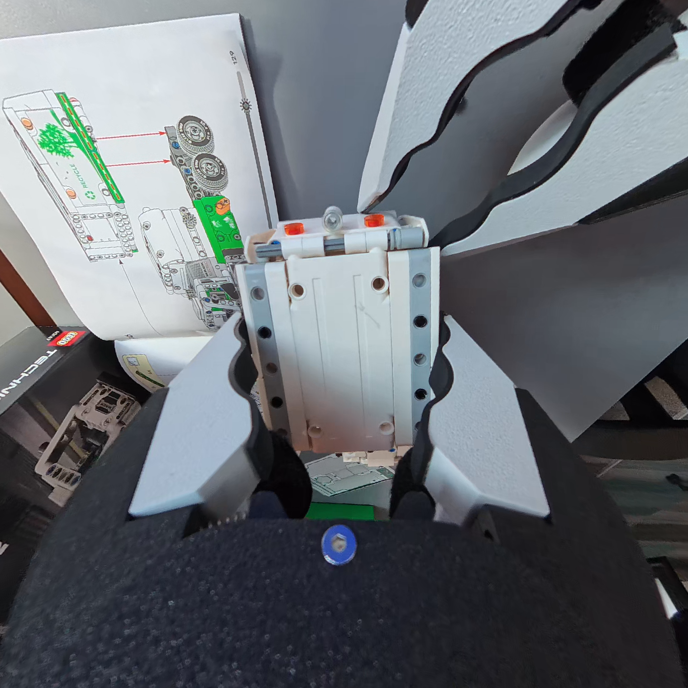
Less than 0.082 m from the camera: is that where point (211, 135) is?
nope
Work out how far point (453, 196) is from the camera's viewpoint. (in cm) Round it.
I'd say 19 cm.
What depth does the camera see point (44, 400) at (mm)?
Point (44, 400) sits about 219 mm away.
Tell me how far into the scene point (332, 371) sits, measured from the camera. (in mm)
Somewhere near 125 mm.
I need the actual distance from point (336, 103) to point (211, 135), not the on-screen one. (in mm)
Approximately 75 mm.
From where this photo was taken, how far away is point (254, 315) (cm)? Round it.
Point (254, 315) sits about 12 cm away.
